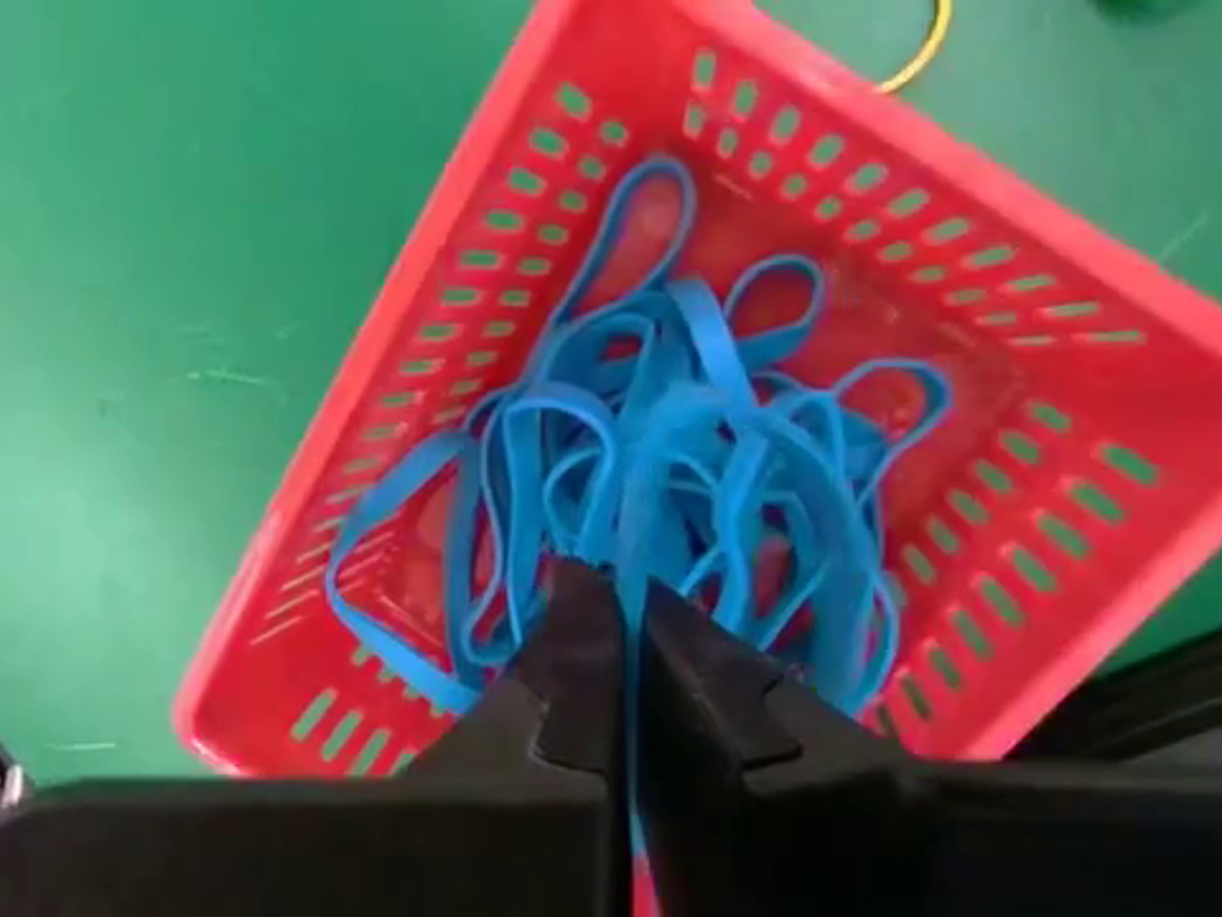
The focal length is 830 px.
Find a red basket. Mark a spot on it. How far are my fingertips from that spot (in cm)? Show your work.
Where the fingertips would meet: at (618, 601), depth ~ 10.9 cm
Red basket: at (1139, 436), depth ~ 12.1 cm
Ahead = object depth - fingertip depth = 12.1 - 10.9 = 1.2 cm
Right of the fingertips ~ 7.9 cm
Down from the fingertips ~ -2.2 cm
Distance = sqrt(ahead**2 + right**2 + down**2) = sqrt(1.2**2 + 7.9**2 + (-2.2)**2) = 8.3 cm
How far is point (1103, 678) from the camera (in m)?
0.166
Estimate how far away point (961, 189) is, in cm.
10.2
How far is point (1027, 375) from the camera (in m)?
0.146
